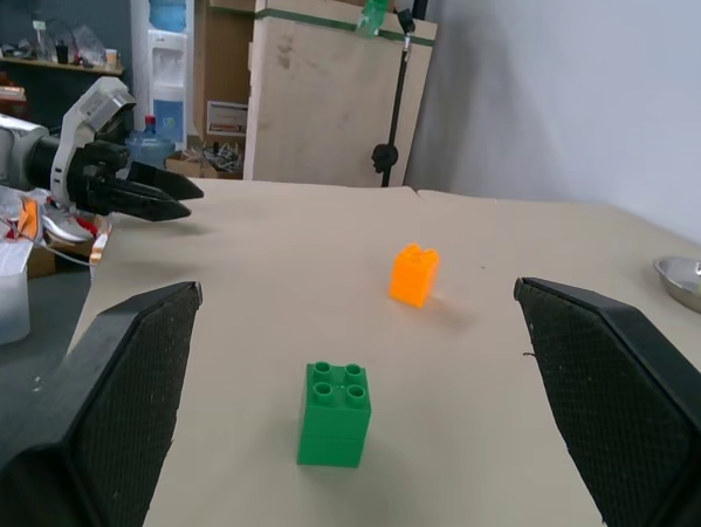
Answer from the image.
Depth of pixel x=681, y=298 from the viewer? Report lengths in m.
0.490
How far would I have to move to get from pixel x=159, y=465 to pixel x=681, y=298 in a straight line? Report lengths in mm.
563
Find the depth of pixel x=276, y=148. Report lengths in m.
1.145
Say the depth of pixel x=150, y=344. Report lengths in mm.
76
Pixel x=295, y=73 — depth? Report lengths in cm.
107.1
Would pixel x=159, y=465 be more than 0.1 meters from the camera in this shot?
no
